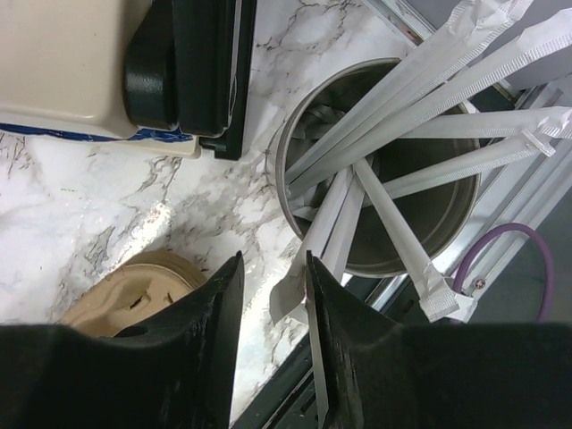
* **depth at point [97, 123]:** 0.087 m
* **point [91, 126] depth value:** 0.087 m
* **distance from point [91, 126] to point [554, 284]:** 0.446 m
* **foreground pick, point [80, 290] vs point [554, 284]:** Point [80, 290]
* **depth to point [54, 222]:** 0.308 m
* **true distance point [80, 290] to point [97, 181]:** 0.101 m
